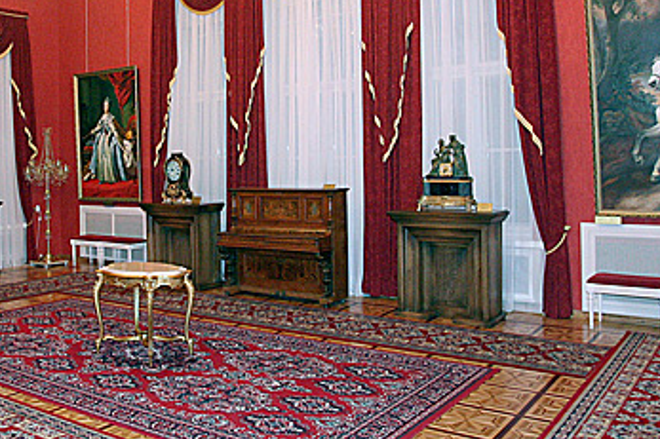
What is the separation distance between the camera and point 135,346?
623cm

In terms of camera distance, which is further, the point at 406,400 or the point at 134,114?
the point at 134,114

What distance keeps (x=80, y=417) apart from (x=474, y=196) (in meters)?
5.02

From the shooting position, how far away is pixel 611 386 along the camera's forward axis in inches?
213

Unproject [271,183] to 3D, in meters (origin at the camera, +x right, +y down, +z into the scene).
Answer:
(-0.80, -0.49, 9.45)

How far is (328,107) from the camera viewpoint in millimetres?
9004

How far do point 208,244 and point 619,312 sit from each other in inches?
184

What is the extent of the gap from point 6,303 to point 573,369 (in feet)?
19.8

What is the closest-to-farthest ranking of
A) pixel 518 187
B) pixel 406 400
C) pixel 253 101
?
pixel 406 400 < pixel 518 187 < pixel 253 101

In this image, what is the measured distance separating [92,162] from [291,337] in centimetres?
621

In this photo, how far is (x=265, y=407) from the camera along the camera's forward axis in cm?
482

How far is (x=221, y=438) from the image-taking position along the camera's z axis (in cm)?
430

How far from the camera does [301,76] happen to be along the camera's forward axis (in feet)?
30.1

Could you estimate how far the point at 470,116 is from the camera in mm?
8087

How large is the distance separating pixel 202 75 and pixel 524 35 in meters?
4.52

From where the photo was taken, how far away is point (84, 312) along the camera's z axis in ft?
24.9

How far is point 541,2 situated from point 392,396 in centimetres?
453

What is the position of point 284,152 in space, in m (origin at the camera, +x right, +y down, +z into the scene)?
(-0.62, -0.89, 9.37)

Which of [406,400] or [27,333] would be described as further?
[27,333]

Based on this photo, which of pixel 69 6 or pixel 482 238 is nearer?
pixel 482 238

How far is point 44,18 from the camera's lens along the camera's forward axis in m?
11.5

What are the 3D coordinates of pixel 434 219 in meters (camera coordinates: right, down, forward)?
(1.02, -0.03, 7.53)

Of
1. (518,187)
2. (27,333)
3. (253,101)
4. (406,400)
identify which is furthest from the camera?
(253,101)
